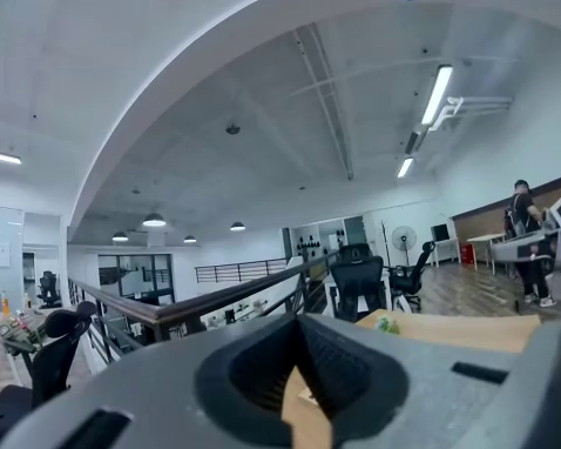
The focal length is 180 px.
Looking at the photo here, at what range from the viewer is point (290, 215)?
5534 mm

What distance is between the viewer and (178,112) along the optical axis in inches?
93.80

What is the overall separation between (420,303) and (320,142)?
12.138 feet

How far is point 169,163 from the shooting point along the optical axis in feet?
11.856

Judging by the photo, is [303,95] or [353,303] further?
[303,95]

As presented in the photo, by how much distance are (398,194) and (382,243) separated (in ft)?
5.280

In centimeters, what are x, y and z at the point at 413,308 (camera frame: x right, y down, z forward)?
(193.3, 125.0, 203.1)

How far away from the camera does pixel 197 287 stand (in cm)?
577.2

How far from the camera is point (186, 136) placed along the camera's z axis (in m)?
2.959

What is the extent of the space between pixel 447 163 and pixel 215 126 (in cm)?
605.5

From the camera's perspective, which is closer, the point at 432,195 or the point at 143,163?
the point at 143,163

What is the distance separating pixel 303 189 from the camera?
5.704 meters

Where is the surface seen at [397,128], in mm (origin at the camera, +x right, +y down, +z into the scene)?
(2482, -2099, 3068)

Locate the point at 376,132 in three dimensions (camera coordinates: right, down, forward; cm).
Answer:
(204.8, -203.3, 326.5)

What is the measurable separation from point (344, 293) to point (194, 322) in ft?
4.706

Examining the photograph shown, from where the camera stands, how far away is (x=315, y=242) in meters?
5.322

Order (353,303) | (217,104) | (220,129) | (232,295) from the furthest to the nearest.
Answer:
(220,129) > (217,104) > (353,303) > (232,295)

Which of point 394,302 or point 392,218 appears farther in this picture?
point 392,218

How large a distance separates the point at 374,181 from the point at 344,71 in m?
3.834

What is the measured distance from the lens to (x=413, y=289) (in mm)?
1995

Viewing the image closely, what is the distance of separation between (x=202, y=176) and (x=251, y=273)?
10.546 ft

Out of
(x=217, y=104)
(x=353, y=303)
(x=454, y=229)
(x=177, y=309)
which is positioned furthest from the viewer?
(x=454, y=229)

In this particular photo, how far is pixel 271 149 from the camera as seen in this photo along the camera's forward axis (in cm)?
377.3
